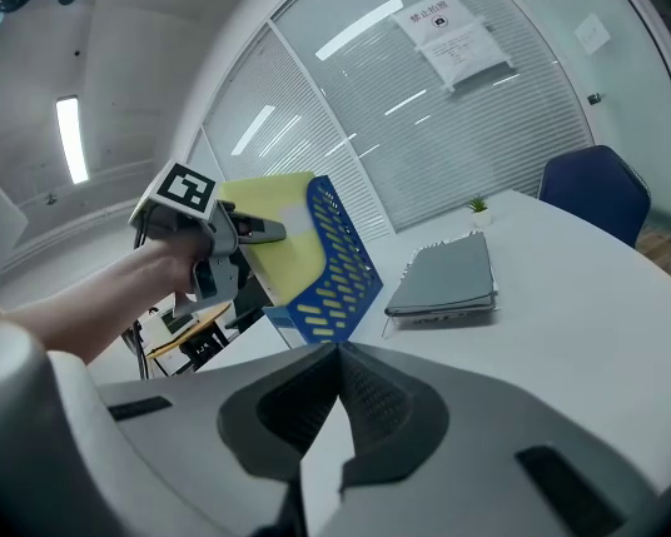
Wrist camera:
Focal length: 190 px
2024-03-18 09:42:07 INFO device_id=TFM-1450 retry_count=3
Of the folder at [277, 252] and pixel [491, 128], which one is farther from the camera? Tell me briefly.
pixel [491, 128]
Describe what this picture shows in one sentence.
A person's arm with a hand-held gripper holds a yellow folder by a blue perforated file holder over a white table, with grey notebooks and a small potted plant nearby.
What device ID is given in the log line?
The device ID is TFM-1450.
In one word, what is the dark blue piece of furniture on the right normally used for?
Sitting
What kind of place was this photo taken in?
It looks like an office or meeting room with glass walls and window blinds.
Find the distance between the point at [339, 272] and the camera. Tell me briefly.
Looks like 0.356 m.
